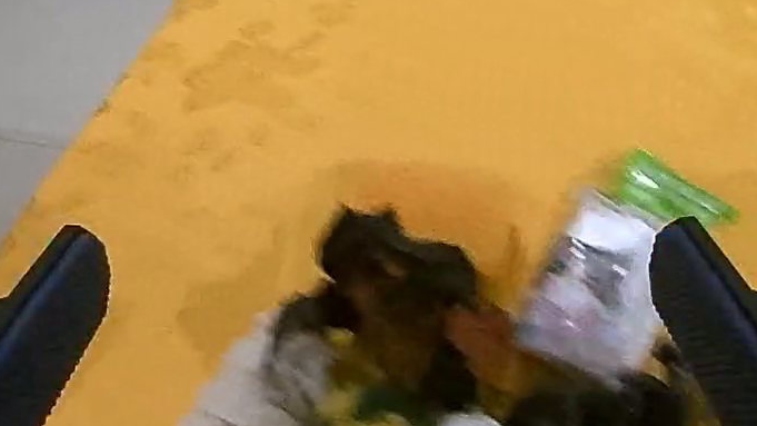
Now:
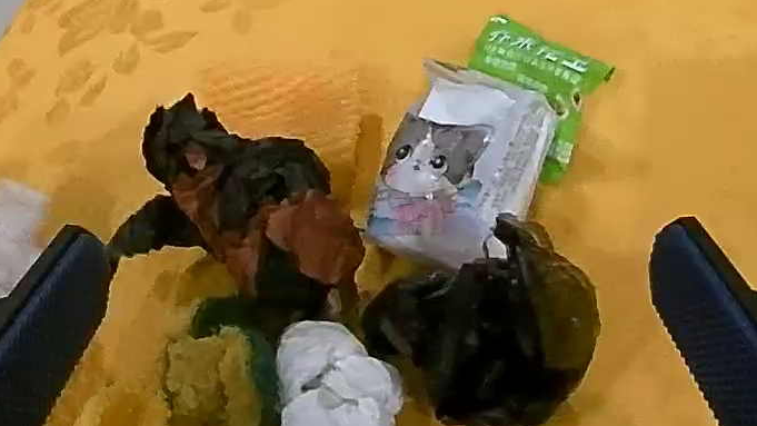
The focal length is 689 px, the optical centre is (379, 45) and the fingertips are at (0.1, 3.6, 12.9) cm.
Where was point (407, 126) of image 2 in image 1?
[561, 244]
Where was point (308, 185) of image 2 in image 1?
[472, 291]
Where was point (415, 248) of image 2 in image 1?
[561, 356]
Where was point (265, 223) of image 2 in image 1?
[443, 325]
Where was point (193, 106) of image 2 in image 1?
[383, 211]
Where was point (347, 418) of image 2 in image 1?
out of view
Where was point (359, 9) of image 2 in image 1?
[496, 119]
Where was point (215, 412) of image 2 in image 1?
out of view
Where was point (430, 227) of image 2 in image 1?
[576, 338]
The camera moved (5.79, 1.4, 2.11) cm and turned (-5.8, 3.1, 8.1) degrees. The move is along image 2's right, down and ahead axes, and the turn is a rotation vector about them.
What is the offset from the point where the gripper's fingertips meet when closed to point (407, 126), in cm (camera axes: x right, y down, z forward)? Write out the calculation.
Match in image 1: (561, 244)
Lens distortion: too large to triangulate
Depth ≈ 25.3 cm
Right of the camera = (x - centre x) × depth / focal length = (407 - 379) × 25.3 / 689 = 1.0 cm
Down from the camera = (y - centre y) × depth / focal length = (126 - 45) × 25.3 / 689 = 3.0 cm
Offset = (right, down, depth) - fingertips = (1.0, 3.0, 25.3) - (0.1, 3.6, 12.9) = (0.9, -0.6, 12.4) cm
Is that point where the fingertips would close? no
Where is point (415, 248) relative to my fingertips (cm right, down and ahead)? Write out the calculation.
Match in image 1: (561, 356)
Lens distortion: too large to triangulate
Depth ≈ 23.1 cm
Right of the camera ≈ 1.2 cm
Down from the camera ≈ 7.0 cm
Offset = (right, down, depth) - fingertips = (1.2, 7.0, 23.1) - (0.1, 3.6, 12.9) = (1.1, 3.4, 10.2) cm
Is that point where the fingertips would close? no
